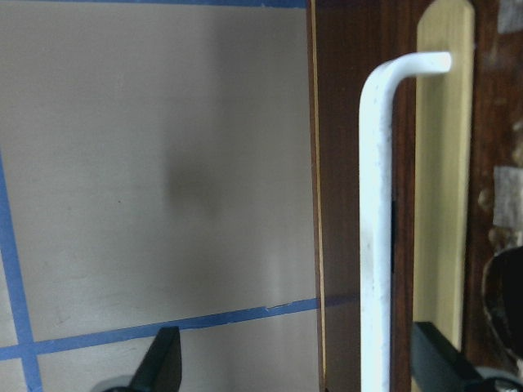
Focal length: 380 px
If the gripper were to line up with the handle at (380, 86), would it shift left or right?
right
